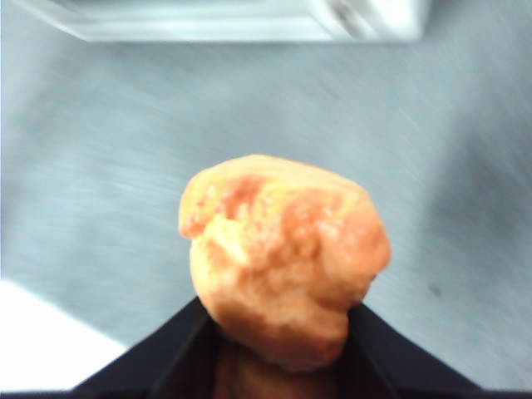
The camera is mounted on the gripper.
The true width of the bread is 0.05 m.
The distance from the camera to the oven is 0.31 m.
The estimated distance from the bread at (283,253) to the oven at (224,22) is 0.28 m.
